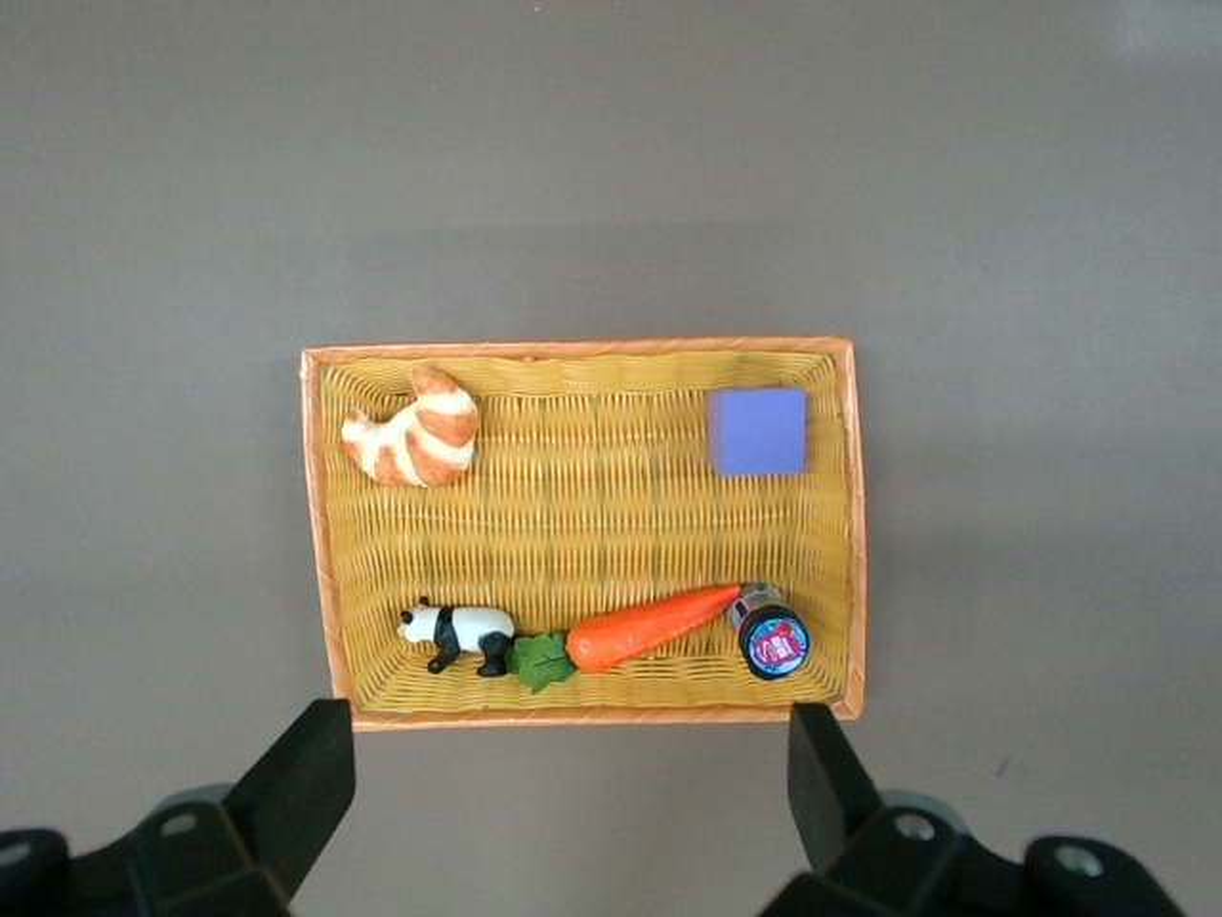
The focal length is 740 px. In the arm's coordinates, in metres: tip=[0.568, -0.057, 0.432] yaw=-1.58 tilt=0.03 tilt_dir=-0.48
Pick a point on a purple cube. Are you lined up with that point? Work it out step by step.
Purple cube: pixel (757, 425)
Spot straight below the gripper: (598, 510)
Offset right in the image ≈ 0.114 m
Offset up in the image ≈ 0.067 m
Image right, in the arm's axes = (cos(yaw), sin(yaw)) = (cos(-1.58), sin(-1.58)) = (-0.009, -1.000)
Image up, in the arm's axes = (-sin(yaw), cos(yaw)) = (1.000, -0.009)
Move = offset right * image right + offset up * image up = 0.114 * (-0.009, -1.000) + 0.067 * (1.000, -0.009) = (0.066, -0.115) m
Goal = tip + move = (0.568, -0.057) + (0.066, -0.115) = (0.634, -0.172) m
Distance to move = sqrt(0.066^2 + (-0.115)^2) = 0.133 m
Lined up (within 0.02 m)? 0.133 >= 0.02, so no
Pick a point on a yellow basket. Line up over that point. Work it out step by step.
Yellow basket: pixel (592, 507)
Spot straight below the gripper: (598, 510)
Offset right in the image ≈ -0.005 m
Offset up in the image ≈ 0.003 m
Image right, in the arm's axes = (cos(yaw), sin(yaw)) = (cos(-1.58), sin(-1.58)) = (-0.009, -1.000)
Image up, in the arm's axes = (-sin(yaw), cos(yaw)) = (1.000, -0.009)
Move = offset right * image right + offset up * image up = -0.005 * (-0.009, -1.000) + 0.003 * (1.000, -0.009) = (0.003, 0.005) m
Goal = tip + move = (0.568, -0.057) + (0.003, 0.005) = (0.571, -0.052) m
Distance to move = sqrt(0.003^2 + 0.005^2) = 0.006 m
Lined up before the move (within 0.02 m)? 0.006 < 0.02, so yes
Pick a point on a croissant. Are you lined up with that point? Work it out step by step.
Croissant: pixel (422, 447)
Spot straight below the gripper: (598, 510)
Offset right in the image ≈ -0.127 m
Offset up in the image ≈ 0.054 m
Image right, in the arm's axes = (cos(yaw), sin(yaw)) = (cos(-1.58), sin(-1.58)) = (-0.009, -1.000)
Image up, in the arm's axes = (-sin(yaw), cos(yaw)) = (1.000, -0.009)
Move = offset right * image right + offset up * image up = -0.127 * (-0.009, -1.000) + 0.054 * (1.000, -0.009) = (0.055, 0.127) m
Goal = tip + move = (0.568, -0.057) + (0.055, 0.127) = (0.623, 0.070) m
Distance to move = sqrt(0.055^2 + 0.127^2) = 0.138 m
Lined up (within 0.02 m)? 0.138 >= 0.02, so no
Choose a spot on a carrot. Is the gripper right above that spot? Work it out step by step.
Carrot: pixel (604, 640)
Spot straight below the gripper: (598, 510)
Offset right in the image ≈ 0.003 m
Offset up in the image ≈ -0.098 m
Image right, in the arm's axes = (cos(yaw), sin(yaw)) = (cos(-1.58), sin(-1.58)) = (-0.009, -1.000)
Image up, in the arm's axes = (-sin(yaw), cos(yaw)) = (1.000, -0.009)
Move = offset right * image right + offset up * image up = 0.003 * (-0.009, -1.000) + (-0.098) * (1.000, -0.009) = (-0.098, -0.002) m
Goal = tip + move = (0.568, -0.057) + (-0.098, -0.002) = (0.470, -0.059) m
Distance to move = sqrt((-0.098)^2 + (-0.002)^2) = 0.098 m
Lined up (within 0.02 m)? 0.098 >= 0.02, so no
